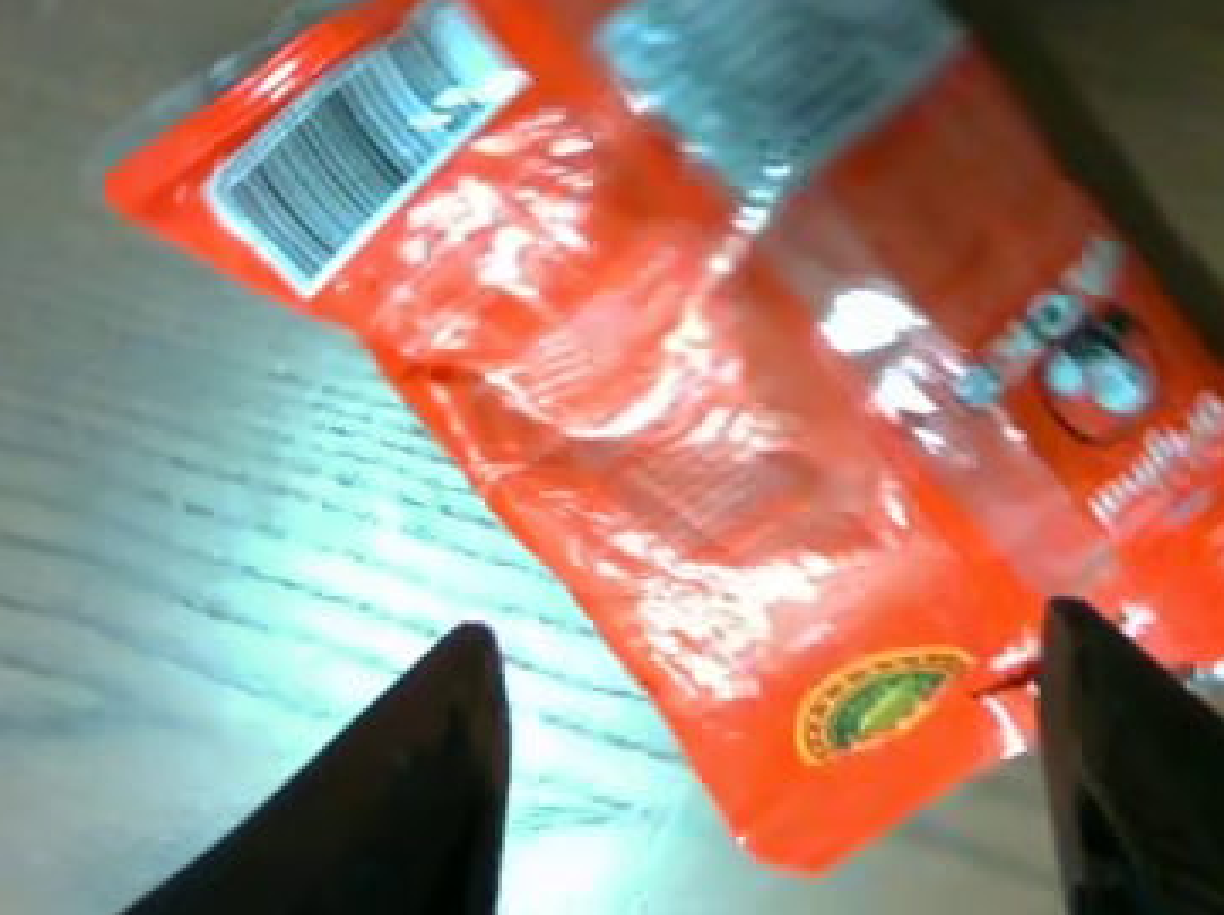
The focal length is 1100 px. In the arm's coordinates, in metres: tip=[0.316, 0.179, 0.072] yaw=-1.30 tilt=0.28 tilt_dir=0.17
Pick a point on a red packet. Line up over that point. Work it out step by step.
Red packet: pixel (757, 343)
Spot straight below the gripper: (734, 492)
Error right in the image ≈ 0.003 m
Error up in the image ≈ 0.021 m
Image right, in the arm's axes = (cos(yaw), sin(yaw)) = (cos(-1.30), sin(-1.30)) = (0.267, -0.964)
Image up, in the arm's axes = (-sin(yaw), cos(yaw)) = (0.964, 0.267)
Move = error right × image right + error up × image up = 0.003 × (0.267, -0.964) + 0.021 × (0.964, 0.267) = (0.021, 0.003) m
Target = tip + move = (0.316, 0.179) + (0.021, 0.003) = (0.337, 0.182) m
Distance to move = √(0.021² + 0.003²) = 0.021 m
Lined up before the move (within 0.02 m)? 0.021 ≥ 0.02, so no
